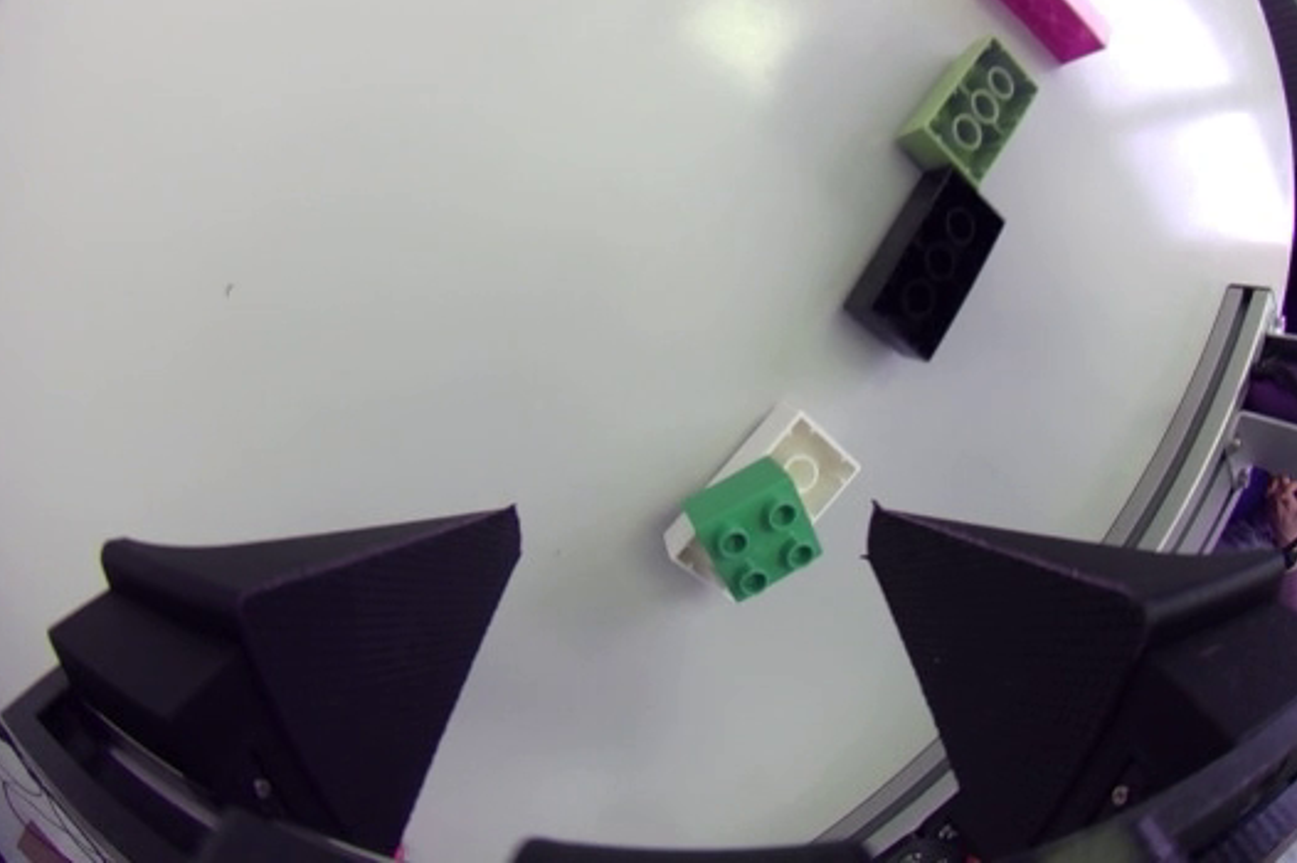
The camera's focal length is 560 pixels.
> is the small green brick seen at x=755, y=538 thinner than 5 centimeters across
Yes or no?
Yes.
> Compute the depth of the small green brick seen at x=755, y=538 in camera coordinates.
0.157 meters.
